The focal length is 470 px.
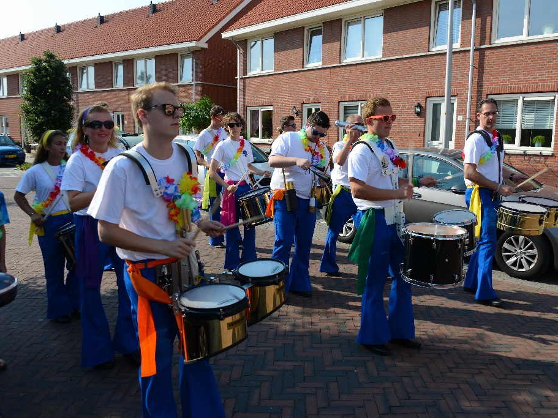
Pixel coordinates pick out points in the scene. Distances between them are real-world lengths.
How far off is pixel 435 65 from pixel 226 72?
14.3 meters

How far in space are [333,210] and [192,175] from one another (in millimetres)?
3712

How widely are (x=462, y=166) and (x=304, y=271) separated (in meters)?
3.02

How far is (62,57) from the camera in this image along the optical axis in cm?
3437

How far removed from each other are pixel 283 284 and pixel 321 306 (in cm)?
222

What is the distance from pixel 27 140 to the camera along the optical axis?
34415 mm

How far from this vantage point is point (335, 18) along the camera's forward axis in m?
18.4

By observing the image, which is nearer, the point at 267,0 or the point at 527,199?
the point at 527,199

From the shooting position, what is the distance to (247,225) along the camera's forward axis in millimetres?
5439

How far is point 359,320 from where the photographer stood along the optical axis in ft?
15.9

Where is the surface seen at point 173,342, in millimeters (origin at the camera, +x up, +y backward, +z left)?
(-782, -2799, 619)

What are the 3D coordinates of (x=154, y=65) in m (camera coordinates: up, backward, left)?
(8.38, -27.86, 7.23)

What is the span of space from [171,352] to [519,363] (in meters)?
2.91

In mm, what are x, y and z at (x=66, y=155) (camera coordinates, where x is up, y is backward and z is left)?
(536, -4842, 2137)

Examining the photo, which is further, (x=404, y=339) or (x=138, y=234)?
(x=404, y=339)

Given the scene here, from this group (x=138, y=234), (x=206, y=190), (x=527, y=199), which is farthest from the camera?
(x=206, y=190)

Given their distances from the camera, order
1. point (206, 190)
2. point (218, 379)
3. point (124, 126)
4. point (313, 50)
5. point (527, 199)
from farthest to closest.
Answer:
point (124, 126)
point (313, 50)
point (206, 190)
point (527, 199)
point (218, 379)

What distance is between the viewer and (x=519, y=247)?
6298 millimetres

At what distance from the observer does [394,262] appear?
406 cm

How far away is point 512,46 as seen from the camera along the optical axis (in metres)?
13.7

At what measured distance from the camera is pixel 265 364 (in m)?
3.90

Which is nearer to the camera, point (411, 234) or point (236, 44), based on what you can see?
point (411, 234)

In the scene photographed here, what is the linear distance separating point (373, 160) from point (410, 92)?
1356 centimetres
